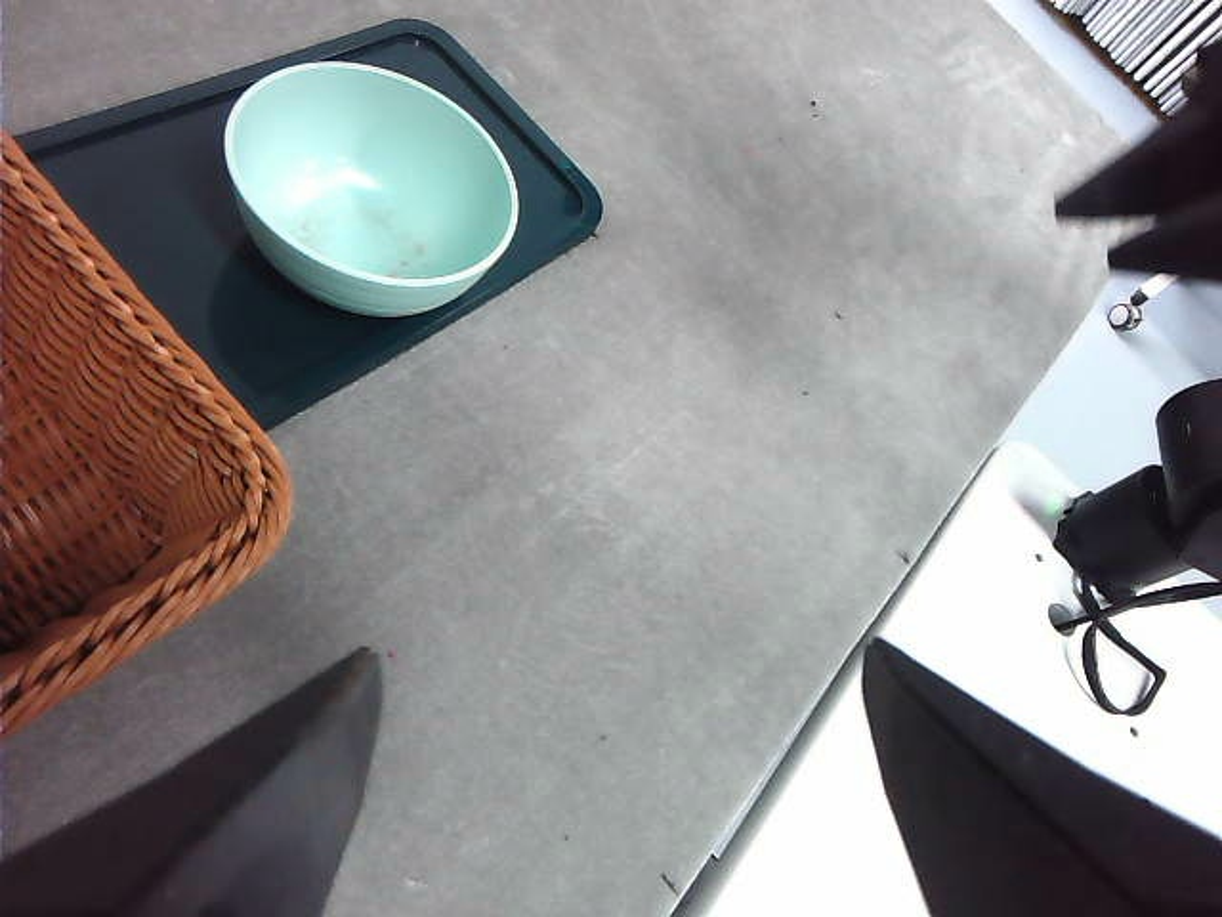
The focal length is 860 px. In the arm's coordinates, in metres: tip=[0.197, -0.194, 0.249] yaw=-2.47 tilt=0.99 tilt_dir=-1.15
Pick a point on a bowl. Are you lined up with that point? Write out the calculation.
Bowl: at (371, 186)
Going straight down, the gripper lands at: (396, 887)
Gap right in the picture ≈ -0.060 m
Gap up in the picture ≈ 0.303 m
Picture right, in the arm's axes = (cos(yaw), sin(yaw)) = (cos(-2.47), sin(-2.47)) = (-0.783, -0.622)
Picture up, in the arm's axes = (-sin(yaw), cos(yaw)) = (0.622, -0.783)
Move = gap right * picture right + gap up * picture up = -0.060 * (-0.783, -0.622) + 0.303 * (0.622, -0.783) = (0.235, -0.200) m
New position = tip + move = (0.197, -0.194) + (0.235, -0.200) = (0.432, -0.394) m
Length of the move = sqrt(0.235^2 + (-0.200)^2) = 0.309 m
Lined up (within 0.02 m)? 0.309 >= 0.02, so no
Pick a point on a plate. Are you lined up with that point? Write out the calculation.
Plate: at (132, 172)
Going straight down, the gripper lands at: (396, 887)
Gap right in the picture ≈ -0.158 m
Gap up in the picture ≈ 0.276 m
Picture right, in the arm's axes = (cos(yaw), sin(yaw)) = (cos(-2.47), sin(-2.47)) = (-0.783, -0.622)
Picture up, in the arm's axes = (-sin(yaw), cos(yaw)) = (0.622, -0.783)
Move = gap right * picture right + gap up * picture up = -0.158 * (-0.783, -0.622) + 0.276 * (0.622, -0.783) = (0.295, -0.118) m
New position = tip + move = (0.197, -0.194) + (0.295, -0.118) = (0.492, -0.312) m
Length of the move = sqrt(0.295^2 + (-0.118)^2) = 0.318 m
Lined up (within 0.02 m)? 0.318 >= 0.02, so no
